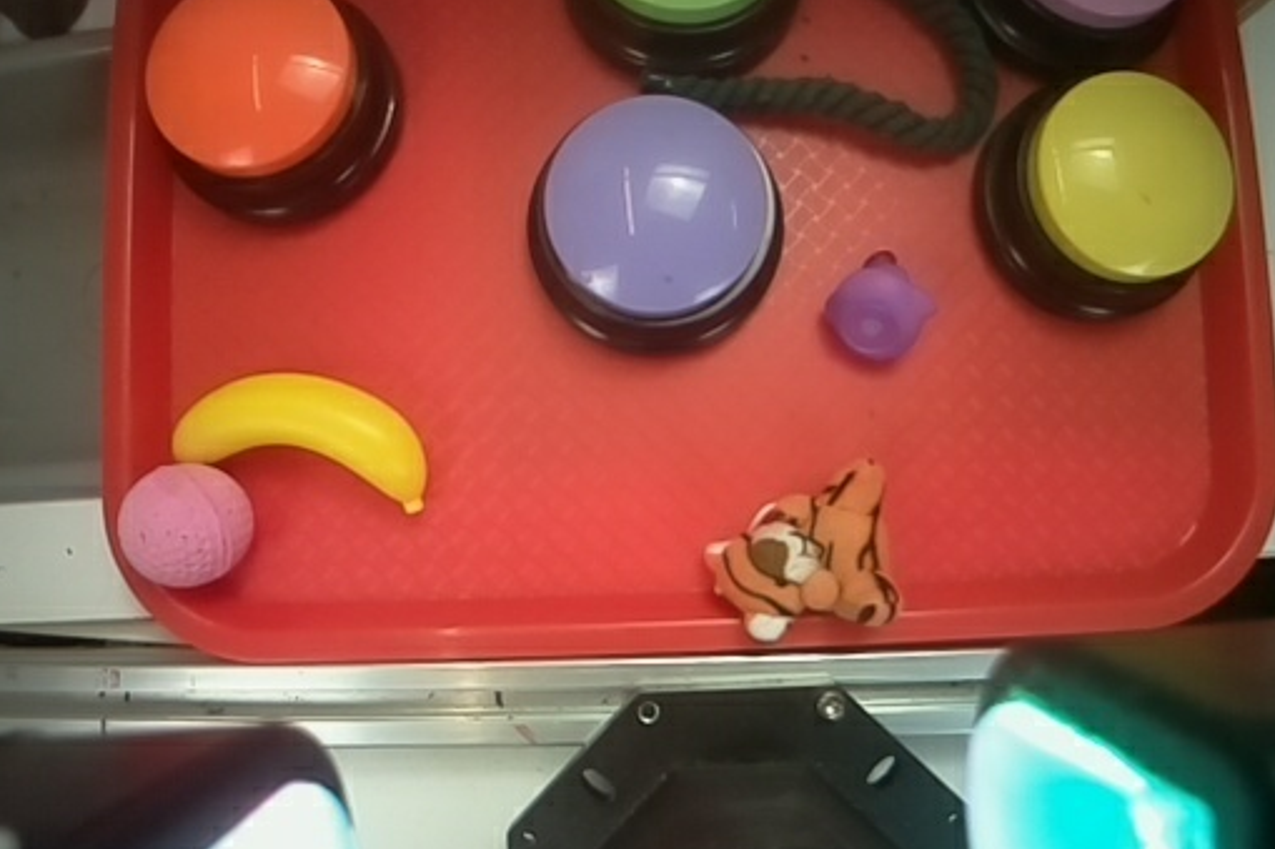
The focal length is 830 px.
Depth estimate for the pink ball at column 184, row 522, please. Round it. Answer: Roughly 25 cm from the viewpoint.
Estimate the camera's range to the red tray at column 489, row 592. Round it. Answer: Looks like 28 cm.
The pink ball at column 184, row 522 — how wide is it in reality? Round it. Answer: Around 4 cm, I'd say.
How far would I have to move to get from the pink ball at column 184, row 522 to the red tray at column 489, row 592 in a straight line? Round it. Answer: About 10 cm.
